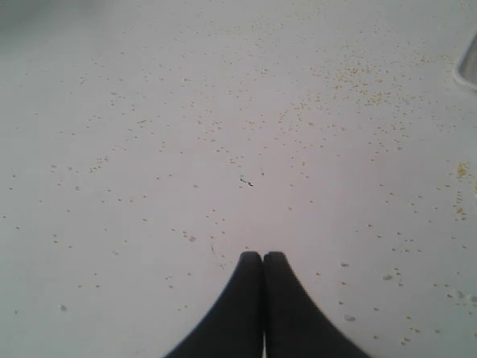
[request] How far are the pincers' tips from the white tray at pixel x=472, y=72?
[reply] 41.0cm in a straight line.
